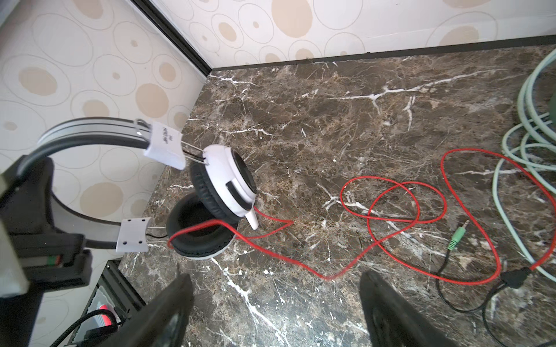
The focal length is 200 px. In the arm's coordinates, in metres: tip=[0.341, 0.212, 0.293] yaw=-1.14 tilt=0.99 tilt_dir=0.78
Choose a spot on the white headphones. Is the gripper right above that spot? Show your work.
White headphones: at (222, 180)
Going straight down, the gripper lands at: (354, 271)
Error right in the picture ~ -0.100 m
Error up in the picture ~ 0.091 m
Picture right, in the arm's axes = (cos(yaw), sin(yaw)) = (cos(-1.14), sin(-1.14)) = (0.418, -0.909)
Picture up, in the arm's axes = (-sin(yaw), cos(yaw)) = (0.909, 0.418)
Move = error right * picture right + error up * picture up = -0.100 * (0.418, -0.909) + 0.091 * (0.909, 0.418) = (0.041, 0.129) m
Goal = tip + move = (0.341, 0.212) + (0.041, 0.129) = (0.382, 0.341) m
Length of the move = sqrt(0.041**2 + 0.129**2) = 0.135 m
Lined up (within 0.02 m)? 0.135 >= 0.02, so no
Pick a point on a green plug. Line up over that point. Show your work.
Green plug: at (456, 237)
Going straight down, the gripper lands at: (354, 271)
Error right in the picture ~ 0.144 m
Error up in the picture ~ 0.040 m
Picture right, in the arm's axes = (cos(yaw), sin(yaw)) = (cos(-1.14), sin(-1.14)) = (0.418, -0.909)
Picture up, in the arm's axes = (-sin(yaw), cos(yaw)) = (0.909, 0.418)
Move = error right * picture right + error up * picture up = 0.144 * (0.418, -0.909) + 0.040 * (0.909, 0.418) = (0.097, -0.114) m
Goal = tip + move = (0.341, 0.212) + (0.097, -0.114) = (0.438, 0.098) m
Length of the move = sqrt(0.097**2 + (-0.114)**2) = 0.150 m
Lined up already (within 0.02 m)? 0.150 >= 0.02, so no
